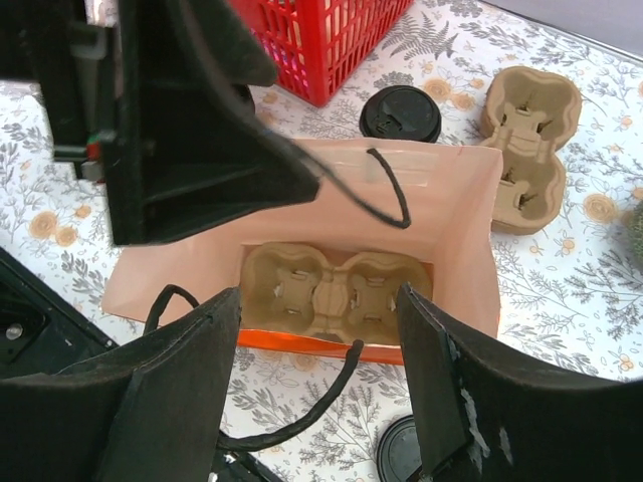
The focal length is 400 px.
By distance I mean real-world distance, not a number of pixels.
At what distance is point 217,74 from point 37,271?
53.2 cm

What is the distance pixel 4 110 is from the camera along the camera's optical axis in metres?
0.602

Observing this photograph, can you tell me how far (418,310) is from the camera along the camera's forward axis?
0.385ft

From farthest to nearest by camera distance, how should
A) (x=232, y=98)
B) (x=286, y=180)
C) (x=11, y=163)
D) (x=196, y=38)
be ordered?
(x=11, y=163) → (x=286, y=180) → (x=232, y=98) → (x=196, y=38)

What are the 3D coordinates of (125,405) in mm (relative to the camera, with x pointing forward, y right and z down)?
(63, -32, 26)

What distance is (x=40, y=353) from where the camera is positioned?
1.565 feet

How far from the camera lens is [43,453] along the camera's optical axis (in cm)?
5.0

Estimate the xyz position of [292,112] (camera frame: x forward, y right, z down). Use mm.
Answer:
(562, -41, -189)

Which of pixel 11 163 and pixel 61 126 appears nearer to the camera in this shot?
pixel 61 126

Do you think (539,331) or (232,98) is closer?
(232,98)

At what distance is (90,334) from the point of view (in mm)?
480

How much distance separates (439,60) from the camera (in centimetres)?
57.4

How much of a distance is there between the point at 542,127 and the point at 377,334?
1.108 ft

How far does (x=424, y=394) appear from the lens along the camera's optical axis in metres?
0.111

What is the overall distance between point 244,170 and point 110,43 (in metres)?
0.058

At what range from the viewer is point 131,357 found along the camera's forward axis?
0.266 ft

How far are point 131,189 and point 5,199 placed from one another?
0.583 metres
